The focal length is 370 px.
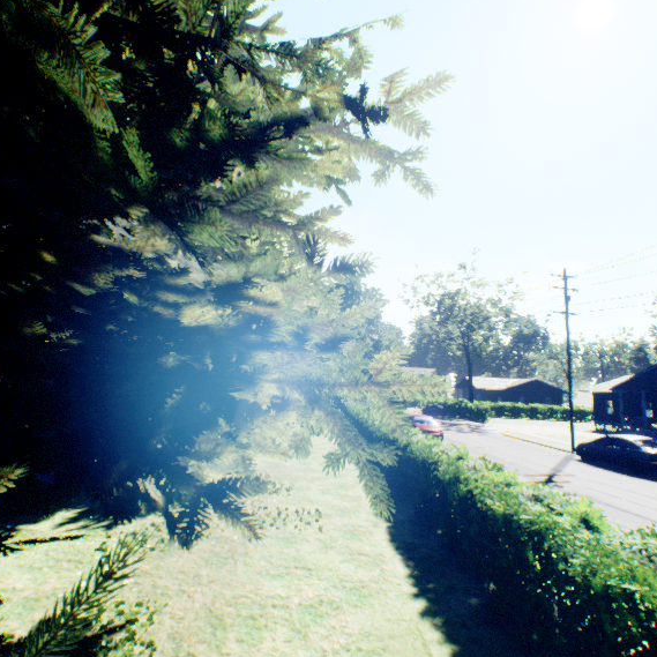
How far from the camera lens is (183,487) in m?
3.19

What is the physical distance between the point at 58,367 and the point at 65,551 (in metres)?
5.69

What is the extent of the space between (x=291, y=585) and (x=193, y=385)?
15.0ft

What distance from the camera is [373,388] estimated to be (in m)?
3.62

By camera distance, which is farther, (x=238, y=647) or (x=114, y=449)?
(x=238, y=647)

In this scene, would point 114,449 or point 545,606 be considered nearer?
point 114,449

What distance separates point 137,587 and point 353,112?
737 centimetres

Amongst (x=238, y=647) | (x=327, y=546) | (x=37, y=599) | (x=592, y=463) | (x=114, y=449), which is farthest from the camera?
(x=592, y=463)

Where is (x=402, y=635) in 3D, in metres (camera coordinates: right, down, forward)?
(1.01, 4.17, 5.00)

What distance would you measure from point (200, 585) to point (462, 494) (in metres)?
5.07

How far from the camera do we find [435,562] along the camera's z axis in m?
7.16

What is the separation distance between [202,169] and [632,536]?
598cm

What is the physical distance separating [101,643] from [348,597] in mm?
3352

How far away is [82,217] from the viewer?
3383 mm

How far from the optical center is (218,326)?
11.1ft

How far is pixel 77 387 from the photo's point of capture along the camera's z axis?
3.75 m

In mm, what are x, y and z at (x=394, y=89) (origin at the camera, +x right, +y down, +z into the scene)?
(745, -2688, 4121)

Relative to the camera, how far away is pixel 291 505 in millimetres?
10258

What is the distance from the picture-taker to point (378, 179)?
4.08 m

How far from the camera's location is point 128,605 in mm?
5460

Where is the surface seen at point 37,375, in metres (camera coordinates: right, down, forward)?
(-2.78, 0.45, 3.63)

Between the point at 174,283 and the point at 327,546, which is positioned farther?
the point at 327,546

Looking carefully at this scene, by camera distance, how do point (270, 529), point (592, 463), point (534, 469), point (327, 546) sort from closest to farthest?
point (327, 546) < point (270, 529) < point (534, 469) < point (592, 463)
